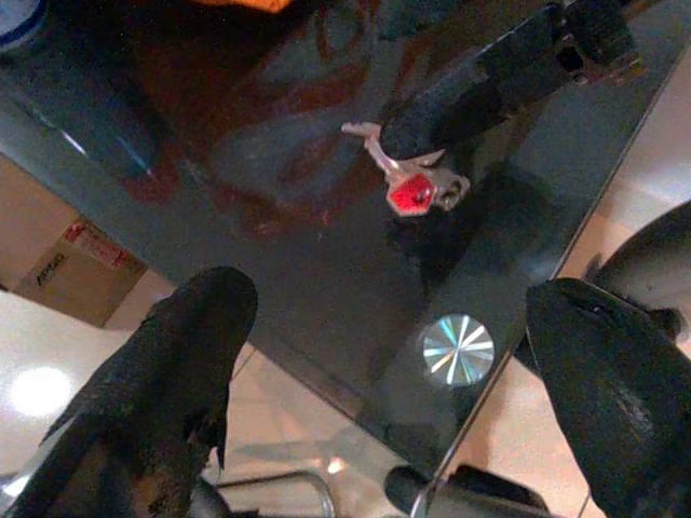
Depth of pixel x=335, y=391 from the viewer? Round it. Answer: 7 in
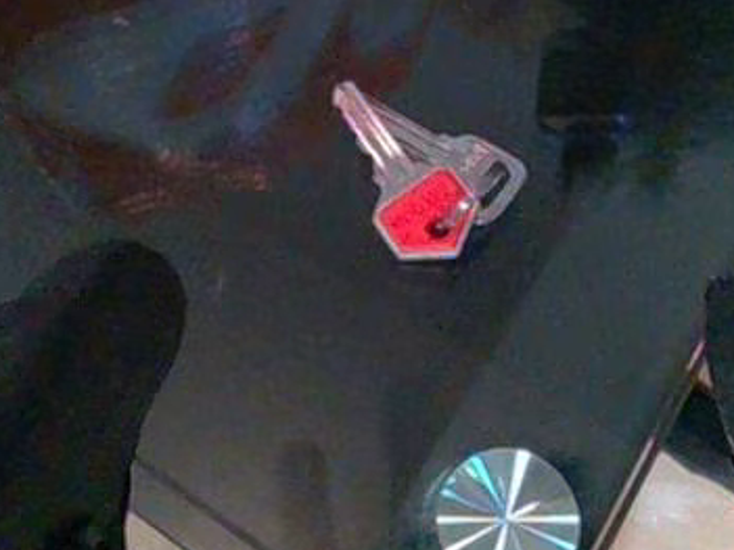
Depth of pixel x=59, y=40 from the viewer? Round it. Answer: 8 in
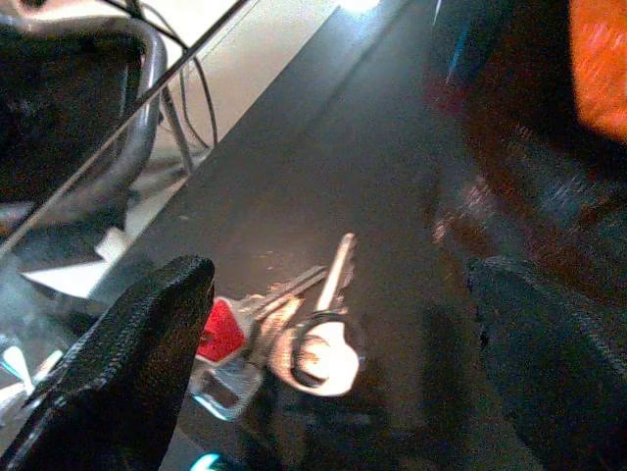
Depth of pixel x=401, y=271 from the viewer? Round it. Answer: 7 in
